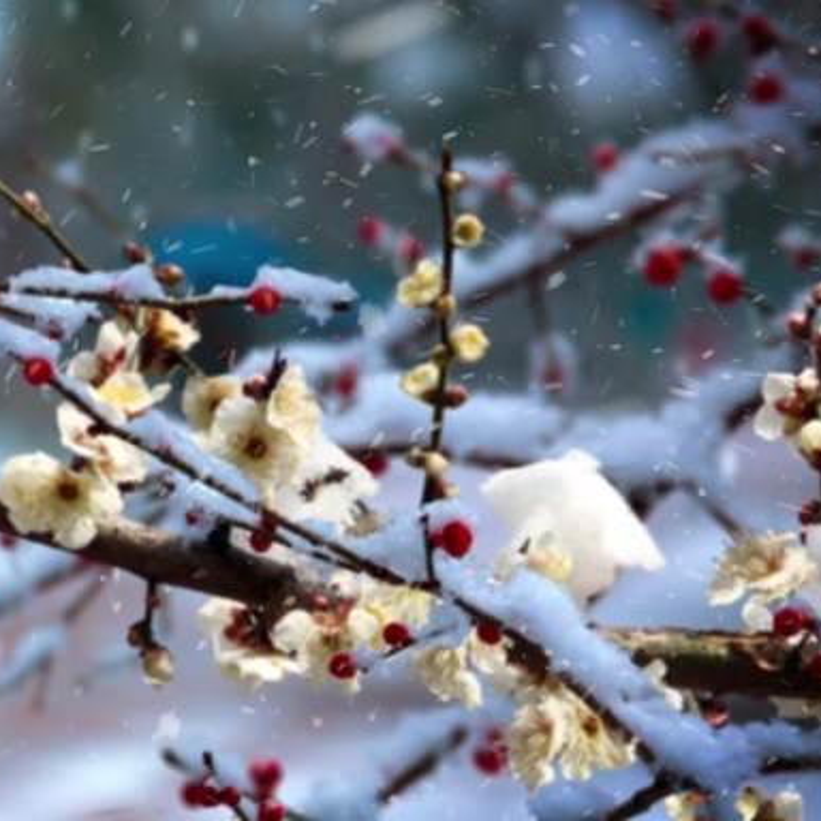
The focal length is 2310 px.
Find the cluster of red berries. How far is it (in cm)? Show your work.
Location: (674, 266)
Opposite edges: (644, 257), (745, 291)
Size in pixels = sqrt((745 - 644)**2 + (291 - 257)**2) = 107 px
Physical size ~ 2.7 cm
Depth = focal length * physical size / size in pixels = 2310 * 2.7 / 107 = 58.3 cm
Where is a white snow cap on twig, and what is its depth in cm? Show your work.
Location: (574, 518)
Opposite edges: (499, 471), (655, 569)
Size in pixels = sqrt((655 - 499)**2 + (569 - 471)**2) = 184 px
Physical size ~ 3.9 cm
Depth = focal length * physical size / size in pixels = 2310 * 3.9 / 184 = 49.0 cm
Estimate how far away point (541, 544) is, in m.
0.465
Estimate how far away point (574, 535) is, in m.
0.481
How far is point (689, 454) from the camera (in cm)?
60.3
